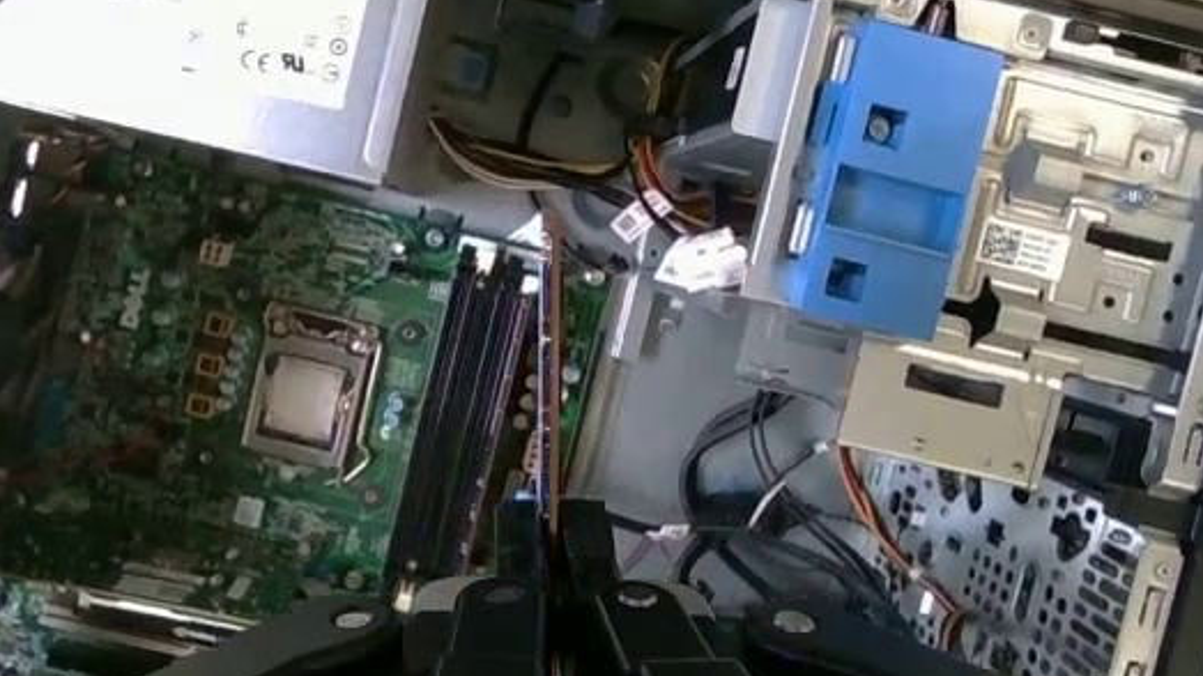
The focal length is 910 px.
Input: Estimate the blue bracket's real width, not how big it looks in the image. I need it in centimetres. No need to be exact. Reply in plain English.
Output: The physical width of the blue bracket comes out to 4 centimetres.
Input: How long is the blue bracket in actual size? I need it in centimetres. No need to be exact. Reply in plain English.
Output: The real-world length of the blue bracket comes to approximately 8 centimetres.
